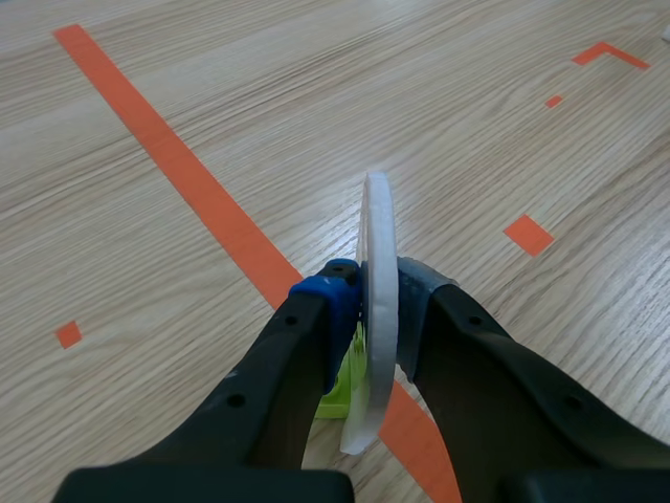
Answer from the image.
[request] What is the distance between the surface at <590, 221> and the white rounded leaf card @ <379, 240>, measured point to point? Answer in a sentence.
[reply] From the surface at <590, 221> to the white rounded leaf card @ <379, 240> it is 160 millimetres.
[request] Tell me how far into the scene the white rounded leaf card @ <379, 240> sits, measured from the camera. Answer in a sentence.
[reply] The distance from the camera to the white rounded leaf card @ <379, 240> is 111 millimetres.
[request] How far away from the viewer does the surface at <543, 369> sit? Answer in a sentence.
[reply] The surface at <543, 369> appears at a camera distance of 82 millimetres.
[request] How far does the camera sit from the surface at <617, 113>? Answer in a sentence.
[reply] The depth of the surface at <617, 113> is 265 millimetres.
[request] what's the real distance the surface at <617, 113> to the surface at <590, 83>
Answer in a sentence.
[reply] The straight-line distance between the surface at <617, 113> and the surface at <590, 83> is 33 millimetres.
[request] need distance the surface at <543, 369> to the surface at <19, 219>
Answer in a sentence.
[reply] Measured point to point, the surface at <543, 369> and the surface at <19, 219> are 234 millimetres apart.
